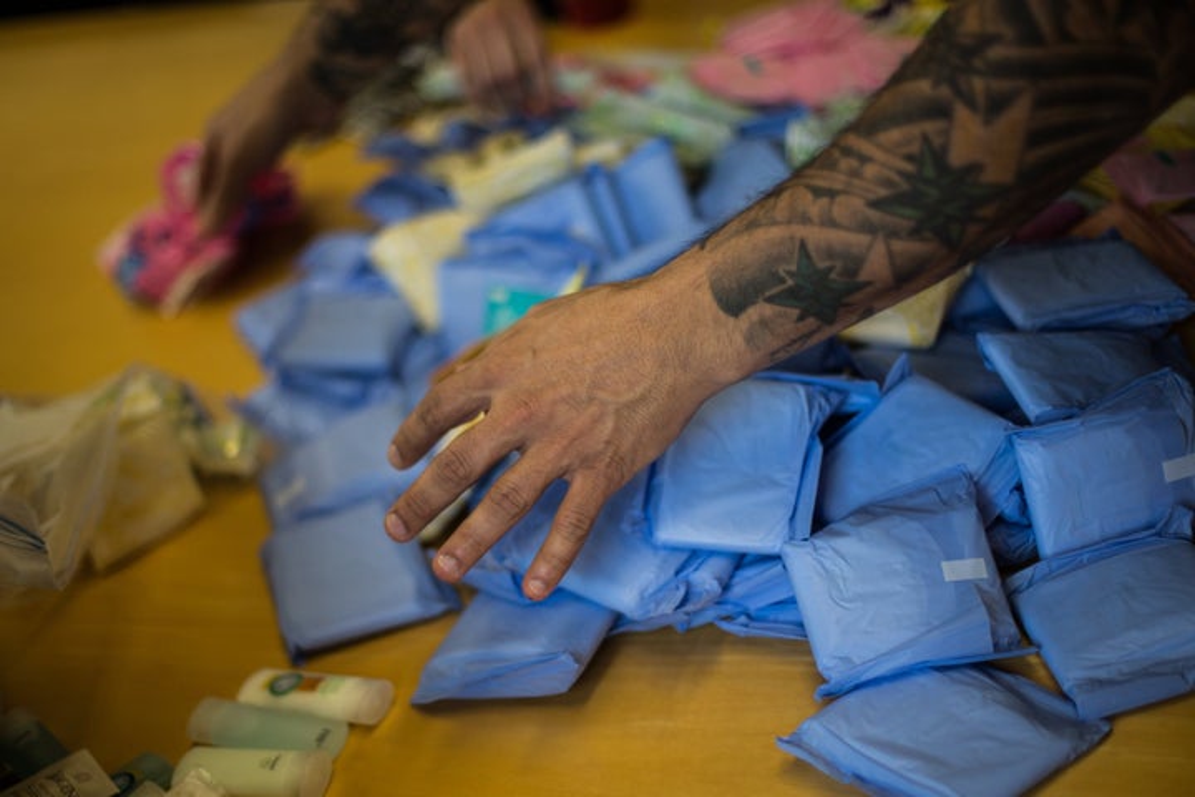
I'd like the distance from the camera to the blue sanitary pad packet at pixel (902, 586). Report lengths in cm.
72.2 centimetres

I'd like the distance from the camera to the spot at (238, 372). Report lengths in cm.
106.5 centimetres

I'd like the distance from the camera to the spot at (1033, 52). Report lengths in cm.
62.6 centimetres

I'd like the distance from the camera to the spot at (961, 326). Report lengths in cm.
85.4 centimetres

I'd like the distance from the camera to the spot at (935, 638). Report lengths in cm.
70.7 centimetres

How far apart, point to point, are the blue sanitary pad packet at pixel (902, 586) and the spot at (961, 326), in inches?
7.5 inches

